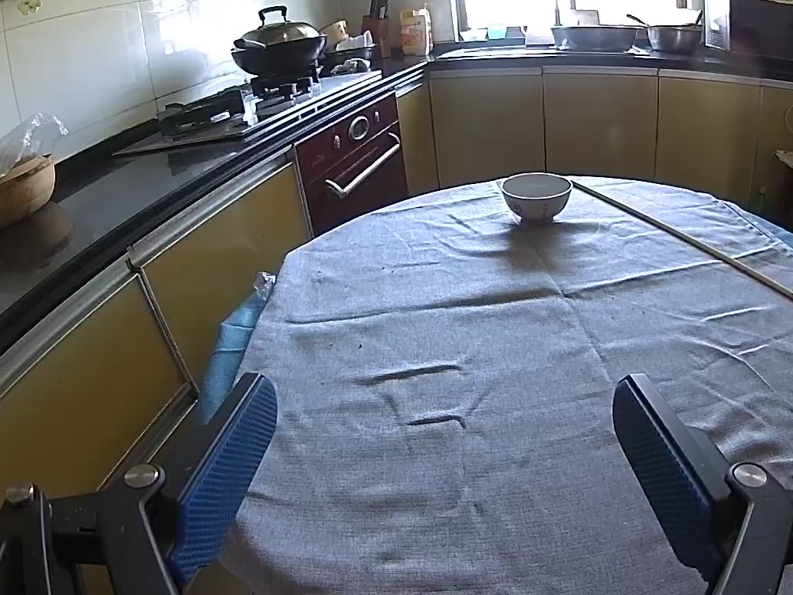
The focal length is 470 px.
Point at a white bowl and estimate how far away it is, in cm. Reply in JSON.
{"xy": [536, 197], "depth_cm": 69.5}
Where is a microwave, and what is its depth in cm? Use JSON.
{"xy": [760, 24], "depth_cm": 137.6}
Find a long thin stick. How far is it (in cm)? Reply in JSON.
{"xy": [702, 247], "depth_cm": 62.0}
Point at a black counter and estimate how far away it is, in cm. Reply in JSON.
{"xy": [82, 215], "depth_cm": 55.1}
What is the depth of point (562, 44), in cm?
166.3
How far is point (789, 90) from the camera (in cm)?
131.3
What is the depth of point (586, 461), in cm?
34.8
